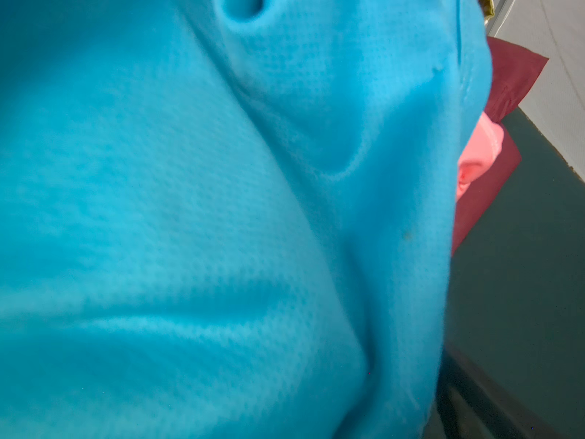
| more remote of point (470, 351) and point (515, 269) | point (515, 269) |
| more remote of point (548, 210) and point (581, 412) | point (548, 210) |
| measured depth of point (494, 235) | 17.8 cm |
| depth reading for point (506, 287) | 15.8 cm |
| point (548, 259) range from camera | 16.7 cm |
